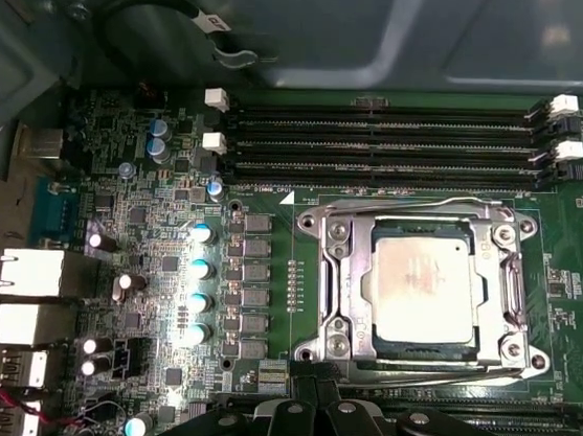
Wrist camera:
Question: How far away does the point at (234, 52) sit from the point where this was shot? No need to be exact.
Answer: 0.17 m.

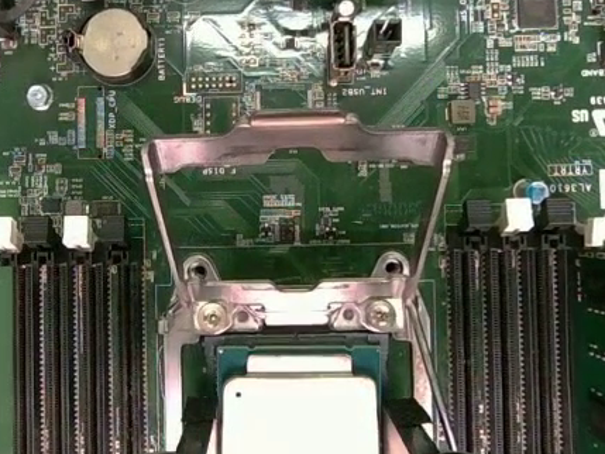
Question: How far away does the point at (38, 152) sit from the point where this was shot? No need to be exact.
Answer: 0.16 m.

